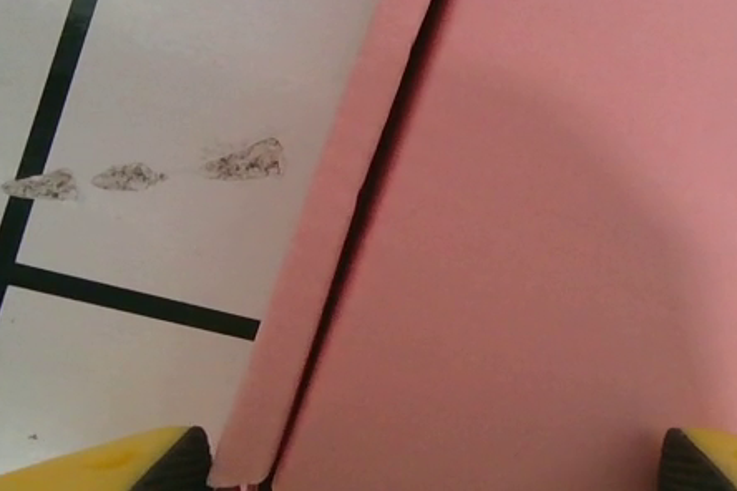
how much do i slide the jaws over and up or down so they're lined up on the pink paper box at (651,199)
right by 3.2 cm / up by 3.2 cm
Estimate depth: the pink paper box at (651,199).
9.6 cm
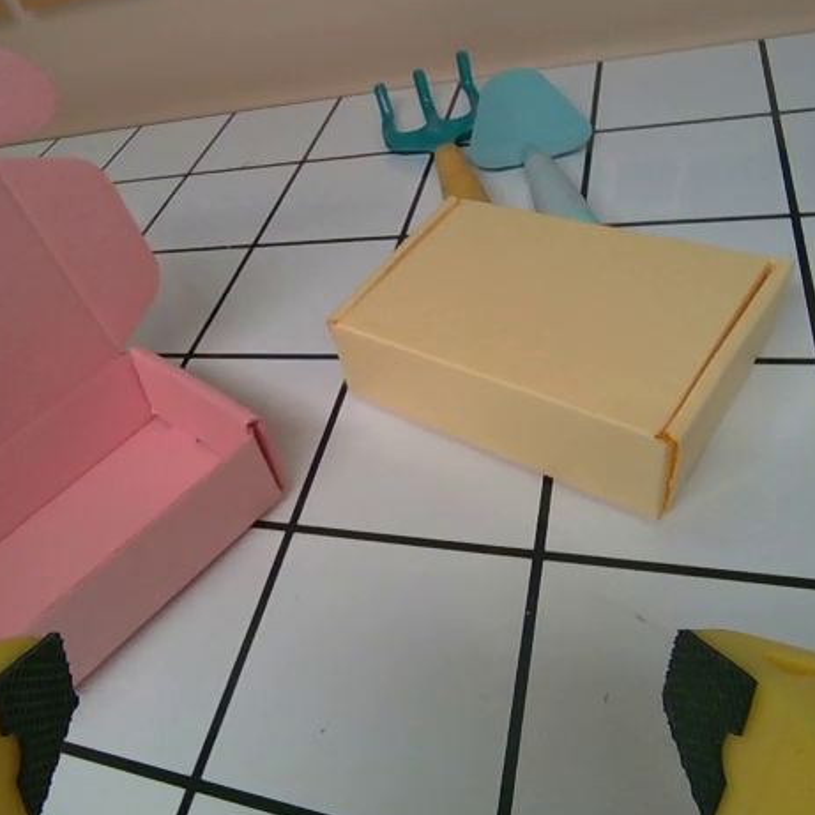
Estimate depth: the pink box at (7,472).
30.7 cm
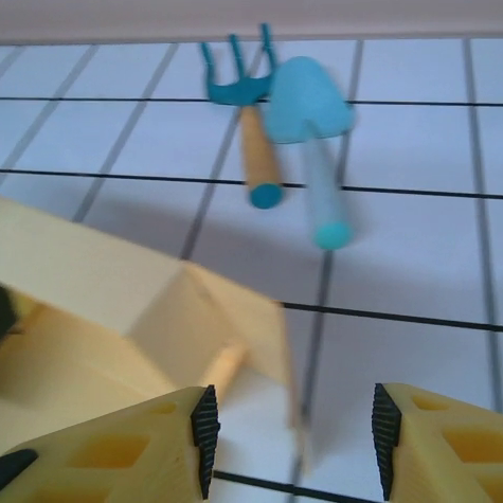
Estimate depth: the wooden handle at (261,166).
30.1 cm
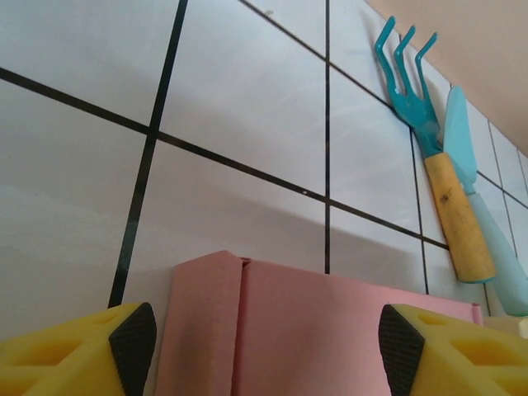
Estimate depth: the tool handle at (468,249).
24.0 cm
